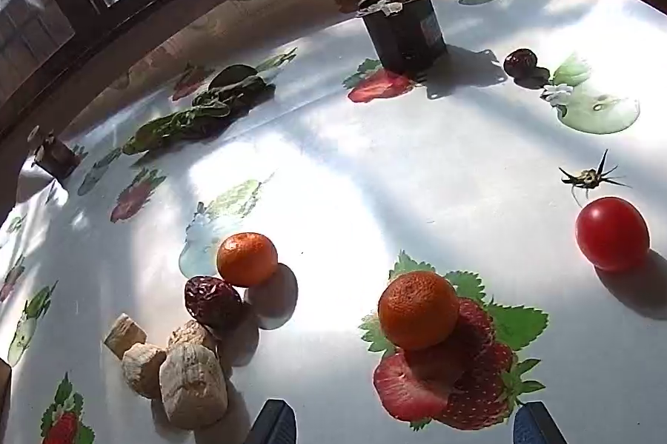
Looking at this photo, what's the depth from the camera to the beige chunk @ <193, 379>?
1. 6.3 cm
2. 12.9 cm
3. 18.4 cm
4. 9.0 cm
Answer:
3
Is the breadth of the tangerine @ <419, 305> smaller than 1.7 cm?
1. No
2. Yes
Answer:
1
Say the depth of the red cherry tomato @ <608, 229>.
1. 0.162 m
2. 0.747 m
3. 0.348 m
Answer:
1
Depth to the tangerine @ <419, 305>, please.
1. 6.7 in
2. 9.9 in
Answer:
1
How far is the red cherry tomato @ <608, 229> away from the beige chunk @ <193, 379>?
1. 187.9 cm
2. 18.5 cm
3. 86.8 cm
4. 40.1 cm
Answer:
2
